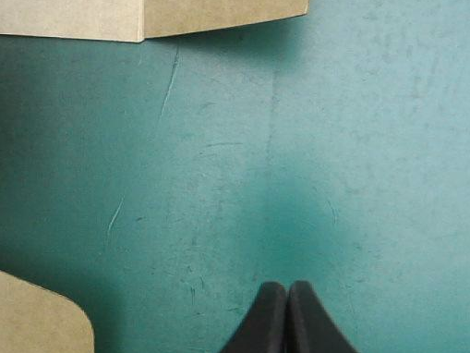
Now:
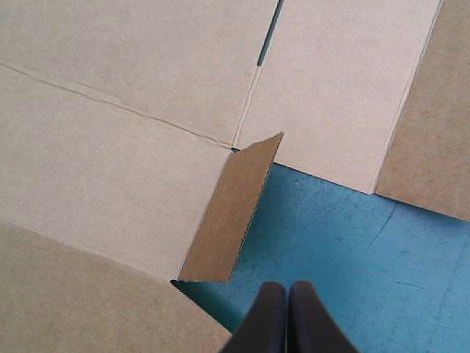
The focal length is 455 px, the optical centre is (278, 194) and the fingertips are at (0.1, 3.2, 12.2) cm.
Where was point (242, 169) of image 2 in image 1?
out of view
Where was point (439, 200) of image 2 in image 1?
[209, 13]
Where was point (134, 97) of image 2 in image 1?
out of view
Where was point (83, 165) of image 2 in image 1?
out of view
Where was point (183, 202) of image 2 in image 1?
out of view
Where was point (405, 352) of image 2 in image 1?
[240, 227]
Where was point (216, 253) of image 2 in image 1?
out of view
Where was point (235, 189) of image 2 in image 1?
out of view
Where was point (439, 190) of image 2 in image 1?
out of view
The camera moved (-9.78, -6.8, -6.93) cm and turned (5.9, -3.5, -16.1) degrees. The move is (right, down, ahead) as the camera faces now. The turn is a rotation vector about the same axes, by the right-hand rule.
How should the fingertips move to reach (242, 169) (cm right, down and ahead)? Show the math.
In image 1: out of view, so can't triangulate
Depth: about 27.9 cm
Right of the camera = (x - centre x) * depth / focal length = (242 - 278) * 27.9 / 455 = -2.2 cm
Down from the camera = (y - centre y) * depth / focal length = (169 - 194) * 27.9 / 455 = -1.5 cm
Offset = (right, down, depth) - fingertips = (-2.2, -1.5, 27.9) - (0.1, 3.2, 12.2) = (-2.3, -4.7, 15.7) cm
Would the fingertips close on that exact spot? no
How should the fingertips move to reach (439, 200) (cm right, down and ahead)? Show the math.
In image 1: (209, 13)
Lens distortion: small
Without the rotation = (209, 13) rotated by (-5.9, 3.5, 16.1) degrees = (283, 58)
Parallax in x = 283 - 439 = -156 px
Pixels from centre = 283 - 278 = 5 px
Depth = (focal length * move right - pixels from centre * move ahead) / parallax = (455 * (-9.78) - 5 * (-6.93)) / (-156) = (-4449.9 - (-34.65)) / (-156) = -4415.25 / (-156) = 28.3 cm
Right of the camera = (x - centre x) * depth / focal length = (439 - 278) * 28.3 / 455 = 10.0 cm
Down from the camera = (y - centre y) * depth / focal length = (200 - 194) * 28.3 / 455 = 0.4 cm
Offset = (right, down, depth) - fingertips = (10.0, 0.4, 28.3) - (0.1, 3.2, 12.2) = (9.9, -2.8, 16.1) cm
Would the fingertips close on that exact spot? no
